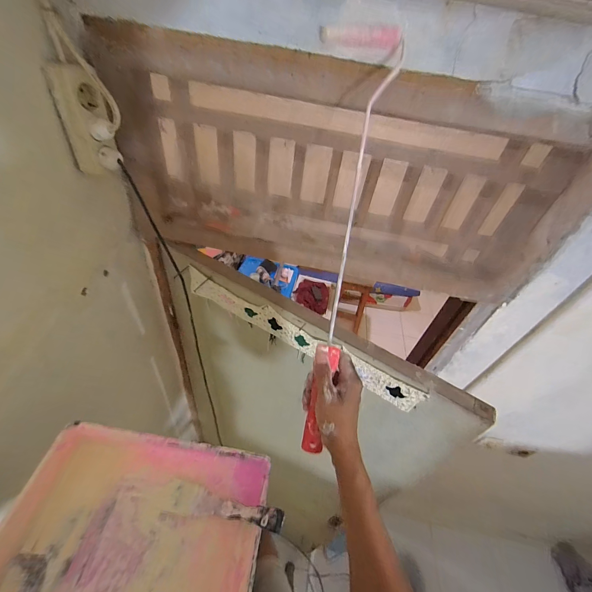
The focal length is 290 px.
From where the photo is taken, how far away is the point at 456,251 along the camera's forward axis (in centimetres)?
69.4

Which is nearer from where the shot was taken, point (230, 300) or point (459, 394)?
point (459, 394)

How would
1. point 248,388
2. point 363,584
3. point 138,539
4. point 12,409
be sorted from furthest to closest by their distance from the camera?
point 248,388 > point 12,409 > point 138,539 > point 363,584

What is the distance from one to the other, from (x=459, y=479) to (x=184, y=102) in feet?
7.469

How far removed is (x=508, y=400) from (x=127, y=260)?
1.591m

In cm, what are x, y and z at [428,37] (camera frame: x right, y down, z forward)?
(18.8, -36.6, 41.9)

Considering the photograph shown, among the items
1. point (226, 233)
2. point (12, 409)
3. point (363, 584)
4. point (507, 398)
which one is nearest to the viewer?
point (363, 584)

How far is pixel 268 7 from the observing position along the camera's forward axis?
43.8 cm

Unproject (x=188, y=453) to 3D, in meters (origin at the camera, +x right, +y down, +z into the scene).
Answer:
(-0.190, 0.279, 0.521)

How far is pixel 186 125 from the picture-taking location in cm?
63.9

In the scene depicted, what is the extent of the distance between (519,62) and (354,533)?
649mm

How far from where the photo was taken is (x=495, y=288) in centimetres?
69.0

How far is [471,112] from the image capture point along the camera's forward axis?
467mm

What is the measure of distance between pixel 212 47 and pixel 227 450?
0.673m

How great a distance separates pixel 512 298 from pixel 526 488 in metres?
1.479

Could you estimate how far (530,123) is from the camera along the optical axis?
464 millimetres

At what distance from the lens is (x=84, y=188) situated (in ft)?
1.821

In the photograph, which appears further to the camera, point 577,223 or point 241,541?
point 577,223

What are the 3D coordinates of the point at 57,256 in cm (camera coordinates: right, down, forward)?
(-43.3, -7.3, 53.6)

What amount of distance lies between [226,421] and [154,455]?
684 millimetres

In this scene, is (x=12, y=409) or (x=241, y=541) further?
(x=12, y=409)

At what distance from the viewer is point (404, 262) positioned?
72.0cm

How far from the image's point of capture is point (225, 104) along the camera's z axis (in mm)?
609
